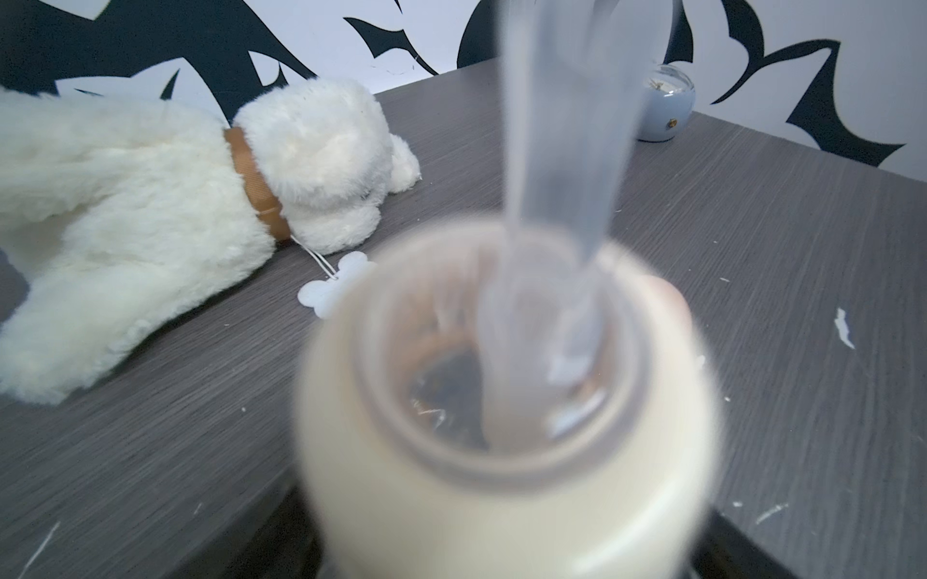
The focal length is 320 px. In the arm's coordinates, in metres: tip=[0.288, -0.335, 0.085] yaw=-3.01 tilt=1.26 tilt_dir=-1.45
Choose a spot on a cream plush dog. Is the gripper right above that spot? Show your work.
Cream plush dog: at (133, 230)
Spot straight below the gripper: (467, 519)
Offset right in the picture ≈ -0.173 m
Offset up in the picture ≈ 0.102 m
Picture right, in the arm's axes = (cos(yaw), sin(yaw)) = (cos(-3.01), sin(-3.01)) = (-0.991, -0.131)
Picture up, in the arm's axes = (-sin(yaw), cos(yaw)) = (0.131, -0.991)
Move = offset right * picture right + offset up * picture up = -0.173 * (-0.991, -0.131) + 0.102 * (0.131, -0.991) = (0.185, -0.078) m
Goal = tip + move = (0.288, -0.335) + (0.185, -0.078) = (0.473, -0.413) m
Distance to move = sqrt(0.185^2 + (-0.078)^2) = 0.201 m
Lined up (within 0.02 m)? 0.201 >= 0.02, so no
